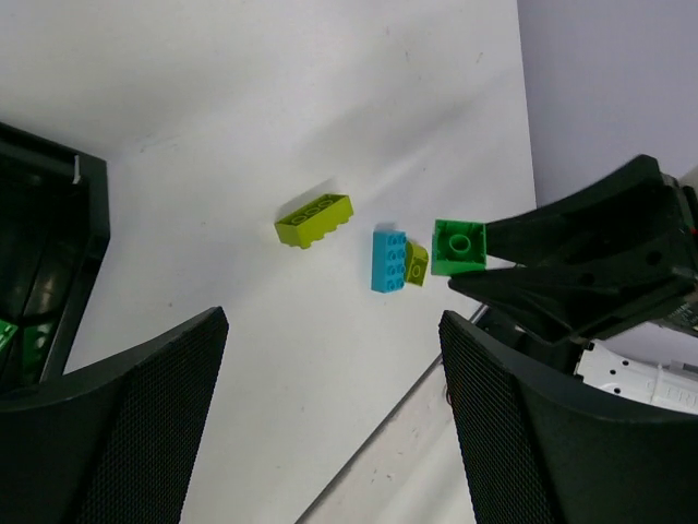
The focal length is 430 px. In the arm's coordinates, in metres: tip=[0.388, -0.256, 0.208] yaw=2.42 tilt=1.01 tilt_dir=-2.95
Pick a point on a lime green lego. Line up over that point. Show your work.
Lime green lego: at (316, 218)
Spot straight below the gripper: (141, 258)
Offset right in the image ≈ 0.128 m
Offset up in the image ≈ 0.025 m
Image right, in the arm's axes = (cos(yaw), sin(yaw)) = (cos(2.42), sin(2.42)) = (-0.751, 0.661)
Image up, in the arm's axes = (-sin(yaw), cos(yaw)) = (-0.661, -0.751)
Move = offset right · image right + offset up · image up = 0.128 · (-0.751, 0.661) + 0.025 · (-0.661, -0.751) = (-0.113, 0.066) m
Goal = tip + move = (0.388, -0.256) + (-0.113, 0.066) = (0.275, -0.190) m
Length of the move = √((-0.113)² + 0.066²) = 0.131 m
Lined up to begin with (within 0.02 m)? 0.131 ≥ 0.02, so no
